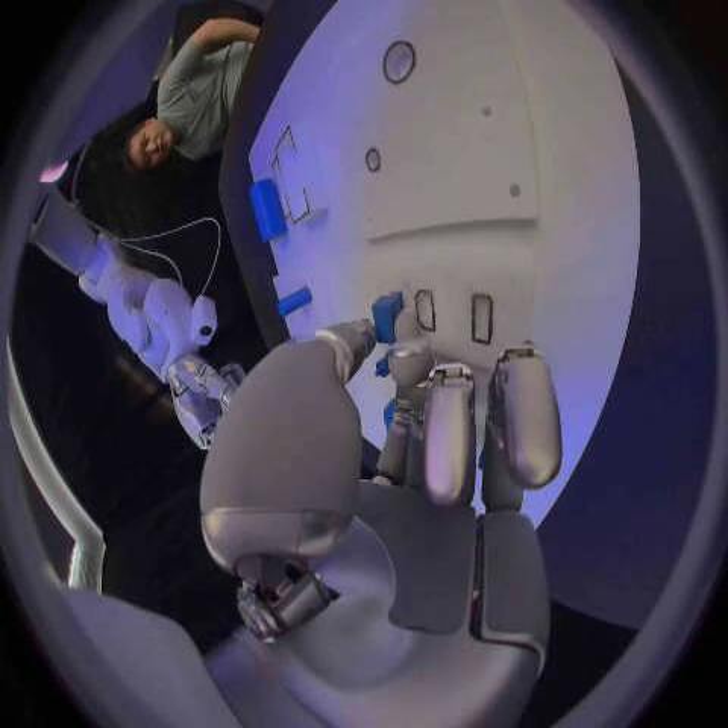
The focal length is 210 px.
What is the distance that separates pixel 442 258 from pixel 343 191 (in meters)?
0.089

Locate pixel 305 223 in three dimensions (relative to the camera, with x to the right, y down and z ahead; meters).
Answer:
(-0.064, -0.117, 0.191)

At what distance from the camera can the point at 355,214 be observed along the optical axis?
0.140 metres

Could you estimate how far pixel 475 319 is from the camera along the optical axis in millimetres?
106

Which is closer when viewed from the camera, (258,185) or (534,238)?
(534,238)

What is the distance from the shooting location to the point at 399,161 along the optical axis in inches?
3.75

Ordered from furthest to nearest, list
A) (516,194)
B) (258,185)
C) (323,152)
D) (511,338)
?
(258,185) > (323,152) > (511,338) > (516,194)

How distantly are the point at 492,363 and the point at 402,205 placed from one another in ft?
0.299

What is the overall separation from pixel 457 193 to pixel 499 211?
22 millimetres

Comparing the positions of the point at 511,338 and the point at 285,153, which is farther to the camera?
the point at 285,153

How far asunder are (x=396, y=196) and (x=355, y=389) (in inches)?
7.52

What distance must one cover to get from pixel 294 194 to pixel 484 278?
16.4 cm

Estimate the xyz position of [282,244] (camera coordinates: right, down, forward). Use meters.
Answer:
(-0.112, -0.126, 0.244)

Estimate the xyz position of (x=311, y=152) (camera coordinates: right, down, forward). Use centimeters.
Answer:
(-4.6, -13.9, 13.2)

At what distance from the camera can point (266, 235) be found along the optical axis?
8.24 inches

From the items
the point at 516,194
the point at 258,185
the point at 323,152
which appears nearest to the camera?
the point at 516,194

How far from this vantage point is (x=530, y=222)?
6.9 centimetres

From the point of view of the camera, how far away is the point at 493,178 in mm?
68

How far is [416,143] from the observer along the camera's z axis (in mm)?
84

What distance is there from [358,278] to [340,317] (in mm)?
50

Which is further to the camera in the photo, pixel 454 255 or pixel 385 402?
pixel 385 402

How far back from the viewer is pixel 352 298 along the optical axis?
18.3 centimetres

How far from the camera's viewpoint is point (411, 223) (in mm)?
109
